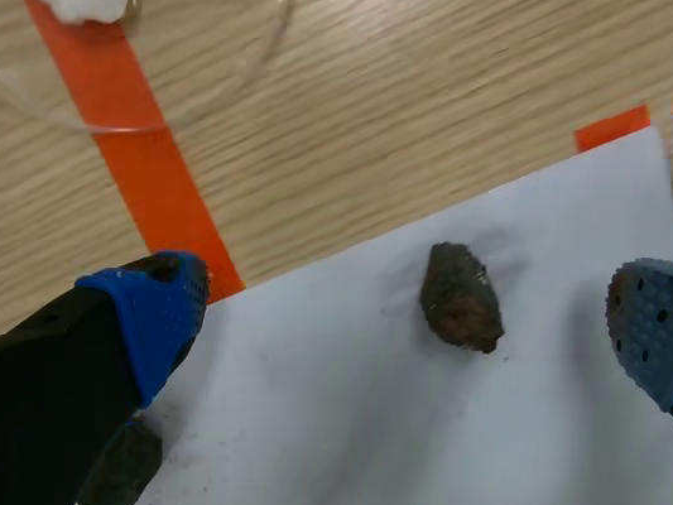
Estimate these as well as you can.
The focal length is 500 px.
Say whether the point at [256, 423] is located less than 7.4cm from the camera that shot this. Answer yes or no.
no
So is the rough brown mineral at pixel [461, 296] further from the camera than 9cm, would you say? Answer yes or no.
yes
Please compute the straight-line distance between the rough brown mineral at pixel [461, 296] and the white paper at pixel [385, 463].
6.2cm
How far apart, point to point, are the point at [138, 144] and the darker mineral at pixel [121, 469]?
8.8cm
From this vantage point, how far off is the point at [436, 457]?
14.6cm
